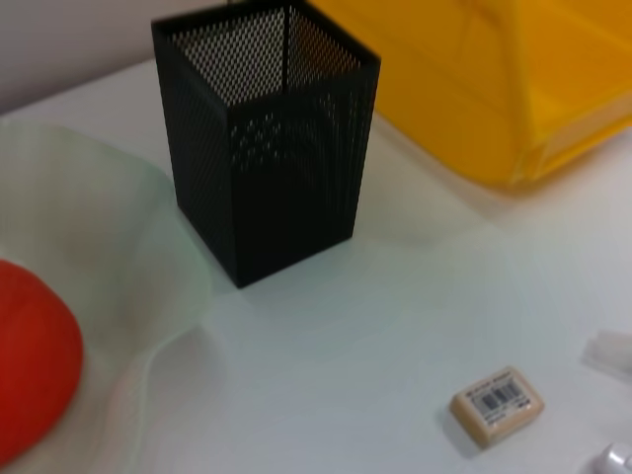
> I want to know how far point (445, 130) is from the camera. Report lengths in centimeters. Number only.
35.2
> Work out how far the eraser at (496, 405) is from the camera's viewpoint. Report lengths in centimeters. Number only.
25.9
> How far apart are point (103, 235) and the eraser at (496, 405) in real space, point to point? Report lengths in centimeters. Number only.
19.8
> Work out how far point (103, 235) is from the camera's viewpoint. Report lengths in centimeters. Number only.
29.6
> Depth estimate for point (155, 42), please. Report lengths in centimeters. Number only.
26.2
> Tell me the distance from the viewpoint to point (385, 184). Report lengths in centimeters. Number only.
37.1
